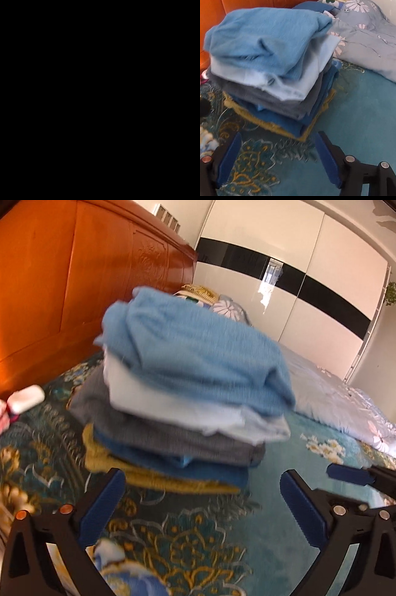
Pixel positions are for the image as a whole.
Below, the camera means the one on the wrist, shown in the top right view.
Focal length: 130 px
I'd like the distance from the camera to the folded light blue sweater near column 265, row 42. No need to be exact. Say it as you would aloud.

Fifteen centimetres

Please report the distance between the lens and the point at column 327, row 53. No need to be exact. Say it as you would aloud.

Twenty-one centimetres

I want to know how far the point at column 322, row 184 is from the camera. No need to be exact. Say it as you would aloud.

Twenty-two centimetres

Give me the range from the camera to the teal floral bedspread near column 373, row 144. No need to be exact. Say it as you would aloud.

Twenty-seven centimetres

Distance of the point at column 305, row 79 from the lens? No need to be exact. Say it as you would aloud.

Eighteen centimetres

